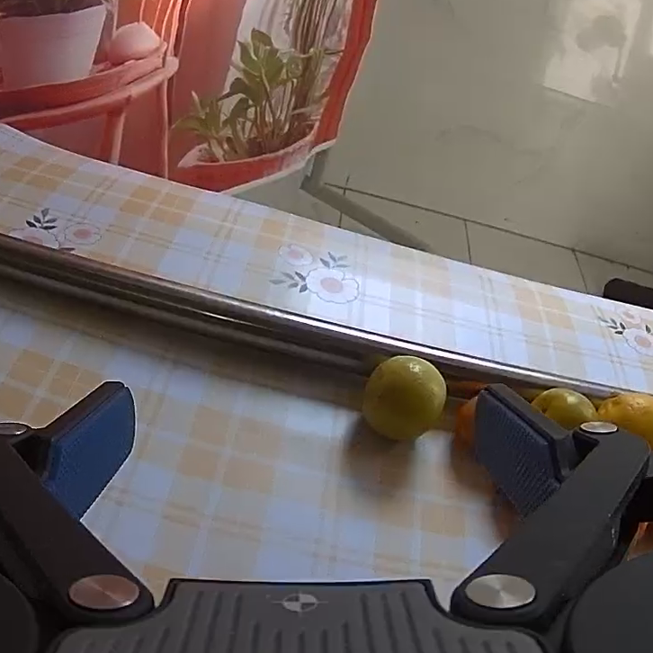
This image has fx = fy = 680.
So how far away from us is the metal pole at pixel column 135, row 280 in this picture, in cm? About 39.2 cm.
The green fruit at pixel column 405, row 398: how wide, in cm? 4.6 cm
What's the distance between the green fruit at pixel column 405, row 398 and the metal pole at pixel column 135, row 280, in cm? ~17.1 cm
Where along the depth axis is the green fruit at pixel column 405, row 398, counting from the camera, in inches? 13.8 in or so.
